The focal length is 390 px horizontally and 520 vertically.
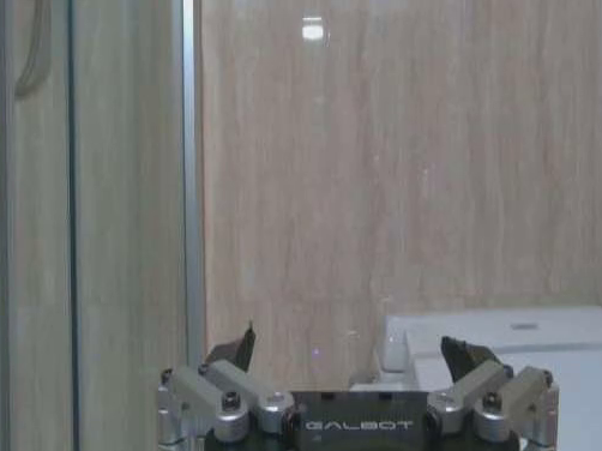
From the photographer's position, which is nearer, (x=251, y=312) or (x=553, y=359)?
(x=553, y=359)

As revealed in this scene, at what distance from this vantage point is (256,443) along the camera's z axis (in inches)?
5.23

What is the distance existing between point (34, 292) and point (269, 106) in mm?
543

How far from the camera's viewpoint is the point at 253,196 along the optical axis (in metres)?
0.851

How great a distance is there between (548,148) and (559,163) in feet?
0.115

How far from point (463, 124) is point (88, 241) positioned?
0.734 metres

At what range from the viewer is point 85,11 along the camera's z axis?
0.502 metres

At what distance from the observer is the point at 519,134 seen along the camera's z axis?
83.2 cm

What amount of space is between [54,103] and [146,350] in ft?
1.105

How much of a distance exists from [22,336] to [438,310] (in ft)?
2.340

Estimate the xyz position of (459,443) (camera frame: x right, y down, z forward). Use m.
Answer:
(0.054, 0.056, 0.128)

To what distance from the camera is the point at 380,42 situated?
856mm

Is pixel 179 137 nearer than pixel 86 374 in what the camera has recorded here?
No

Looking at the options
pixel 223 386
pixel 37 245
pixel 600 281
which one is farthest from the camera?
pixel 600 281

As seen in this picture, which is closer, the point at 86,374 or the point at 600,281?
the point at 86,374

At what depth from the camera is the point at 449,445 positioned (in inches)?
5.00

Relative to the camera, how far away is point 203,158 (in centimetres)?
85.1

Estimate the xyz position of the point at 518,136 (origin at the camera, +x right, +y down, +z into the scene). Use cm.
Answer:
(48.5, -15.0, 83.2)

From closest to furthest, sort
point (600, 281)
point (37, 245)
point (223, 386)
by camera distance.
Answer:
1. point (223, 386)
2. point (37, 245)
3. point (600, 281)

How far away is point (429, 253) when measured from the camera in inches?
32.89

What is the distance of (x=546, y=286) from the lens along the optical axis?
31.87 inches

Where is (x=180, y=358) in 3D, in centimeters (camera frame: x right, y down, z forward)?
(-23.6, 19.5, 78.4)

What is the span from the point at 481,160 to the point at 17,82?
2.635 feet
